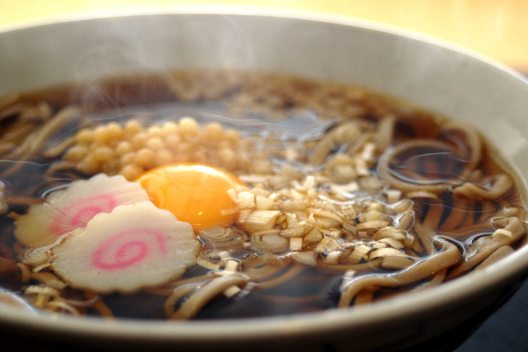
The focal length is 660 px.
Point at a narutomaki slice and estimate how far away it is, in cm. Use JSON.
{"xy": [126, 249], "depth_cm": 20.3}
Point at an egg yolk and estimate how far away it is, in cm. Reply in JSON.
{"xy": [193, 193], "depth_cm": 22.7}
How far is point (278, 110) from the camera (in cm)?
29.6
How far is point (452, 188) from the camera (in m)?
0.242
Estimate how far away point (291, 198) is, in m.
0.233
